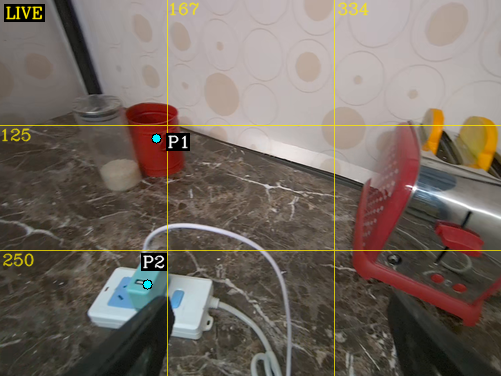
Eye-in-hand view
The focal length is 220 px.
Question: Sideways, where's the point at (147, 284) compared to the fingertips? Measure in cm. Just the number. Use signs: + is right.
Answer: -14.3

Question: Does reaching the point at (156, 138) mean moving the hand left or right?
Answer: left

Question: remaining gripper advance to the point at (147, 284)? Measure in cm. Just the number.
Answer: 10.4

